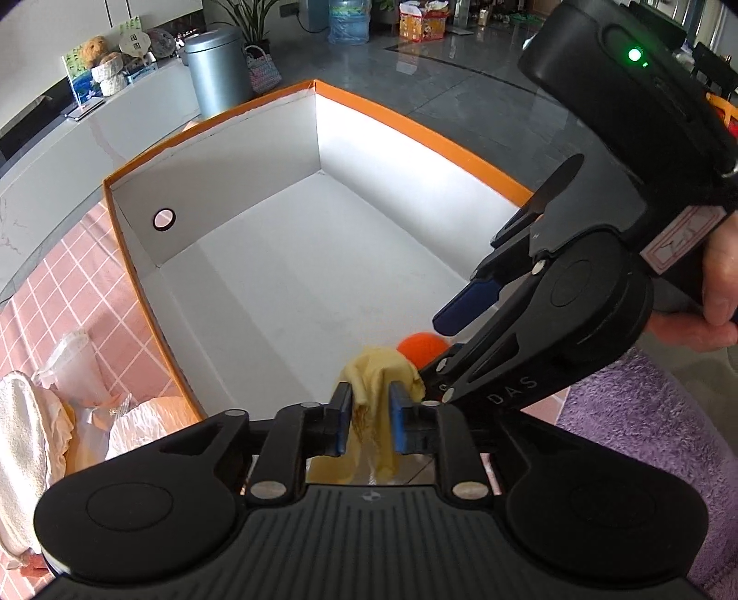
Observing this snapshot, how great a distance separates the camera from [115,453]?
14.0 centimetres

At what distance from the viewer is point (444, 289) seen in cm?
27.6

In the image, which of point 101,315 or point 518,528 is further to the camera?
point 101,315

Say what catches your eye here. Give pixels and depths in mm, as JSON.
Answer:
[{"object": "box", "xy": [442, 143], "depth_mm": 218}]

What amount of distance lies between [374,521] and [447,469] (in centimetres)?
2.1

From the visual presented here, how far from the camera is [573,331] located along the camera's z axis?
90mm

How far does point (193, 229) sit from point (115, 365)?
141 millimetres

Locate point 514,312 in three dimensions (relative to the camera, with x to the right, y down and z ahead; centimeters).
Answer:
(5.7, 0.1, 12.9)

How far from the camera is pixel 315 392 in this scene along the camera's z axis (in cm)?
22.7

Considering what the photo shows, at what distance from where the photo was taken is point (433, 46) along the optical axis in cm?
182.9

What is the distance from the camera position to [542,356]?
3.86 inches

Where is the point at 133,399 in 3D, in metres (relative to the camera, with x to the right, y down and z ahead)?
(-0.184, 0.070, 0.214)

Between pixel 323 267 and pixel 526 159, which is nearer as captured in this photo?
pixel 323 267

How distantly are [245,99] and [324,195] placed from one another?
4.121 feet

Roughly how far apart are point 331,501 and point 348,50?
90.67 inches

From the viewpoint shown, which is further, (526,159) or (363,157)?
(526,159)

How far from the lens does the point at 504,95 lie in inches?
56.91

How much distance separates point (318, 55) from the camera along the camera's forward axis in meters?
1.614
